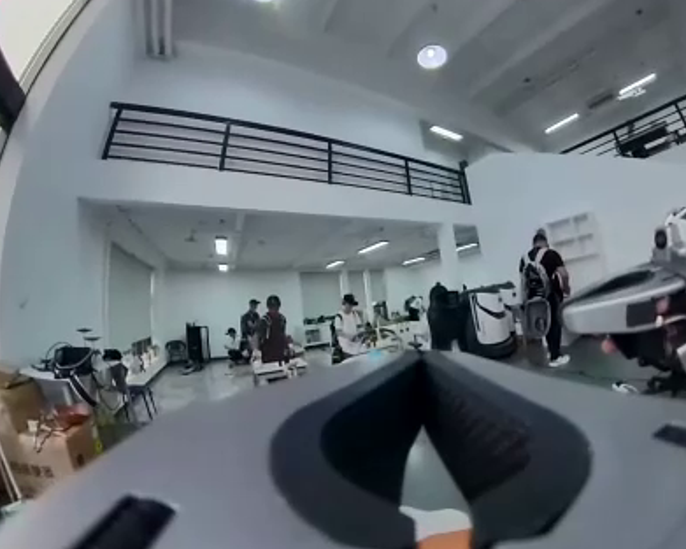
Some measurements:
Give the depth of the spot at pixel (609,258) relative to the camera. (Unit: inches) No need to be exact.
around 98 in
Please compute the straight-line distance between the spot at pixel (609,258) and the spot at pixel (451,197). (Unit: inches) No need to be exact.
around 132 in
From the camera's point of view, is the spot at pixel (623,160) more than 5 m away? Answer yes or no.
no
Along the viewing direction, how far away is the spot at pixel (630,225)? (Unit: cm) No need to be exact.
around 218 cm
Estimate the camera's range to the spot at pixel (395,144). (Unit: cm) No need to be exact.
around 451 cm
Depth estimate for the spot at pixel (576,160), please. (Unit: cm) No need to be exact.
around 272 cm
